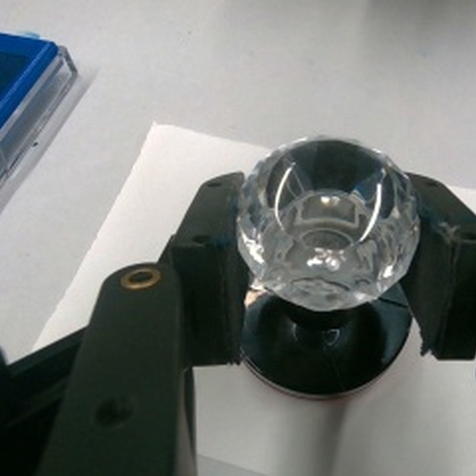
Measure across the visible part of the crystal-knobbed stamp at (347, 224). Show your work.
Real size ≈ 3.6 cm
Edges: (237, 224), (419, 224)
Apparent size = 419 - 237 = 182 px
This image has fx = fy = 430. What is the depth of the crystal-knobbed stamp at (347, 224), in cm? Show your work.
Depth = focal length × real size / apparent size = 430 × 3.6 / 182 = 8.5 cm
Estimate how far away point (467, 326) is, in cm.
8.1
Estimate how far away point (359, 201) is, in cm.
8.3
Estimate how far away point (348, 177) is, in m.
0.086
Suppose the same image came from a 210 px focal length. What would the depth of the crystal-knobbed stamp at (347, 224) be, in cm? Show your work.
Depth = focal length × real size / apparent size = 210 × 3.6 / 182 = 4.2 cm
